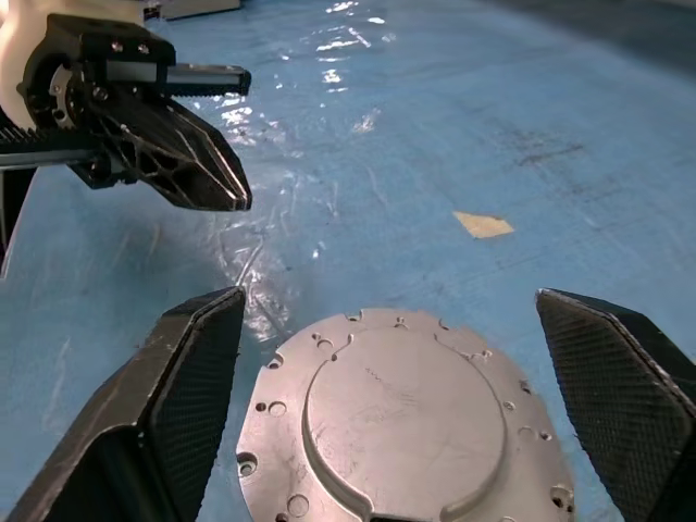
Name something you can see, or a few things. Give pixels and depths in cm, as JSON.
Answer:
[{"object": "lid", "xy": [405, 424], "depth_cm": 9.6}]

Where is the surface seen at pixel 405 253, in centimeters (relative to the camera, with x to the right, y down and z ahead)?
(3.5, -0.4, 24.4)

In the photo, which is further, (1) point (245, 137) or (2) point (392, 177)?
(1) point (245, 137)

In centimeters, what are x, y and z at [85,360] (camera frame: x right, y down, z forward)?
(-12.0, 4.6, 19.8)

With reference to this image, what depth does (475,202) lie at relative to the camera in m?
0.278

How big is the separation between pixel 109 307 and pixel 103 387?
0.590 ft

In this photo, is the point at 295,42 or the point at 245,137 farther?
the point at 295,42

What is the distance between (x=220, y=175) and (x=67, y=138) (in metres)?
0.076

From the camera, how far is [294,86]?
443 millimetres

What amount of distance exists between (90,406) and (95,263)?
21.9cm

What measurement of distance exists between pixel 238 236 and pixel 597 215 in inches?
8.71

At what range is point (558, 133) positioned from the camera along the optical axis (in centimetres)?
34.3

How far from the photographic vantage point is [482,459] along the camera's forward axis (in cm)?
8.9

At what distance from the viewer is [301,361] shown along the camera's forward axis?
0.111m

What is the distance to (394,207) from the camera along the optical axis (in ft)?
0.914

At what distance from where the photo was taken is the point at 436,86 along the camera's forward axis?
16.72 inches

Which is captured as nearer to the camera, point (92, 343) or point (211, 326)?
point (211, 326)

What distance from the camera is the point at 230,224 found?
0.272m
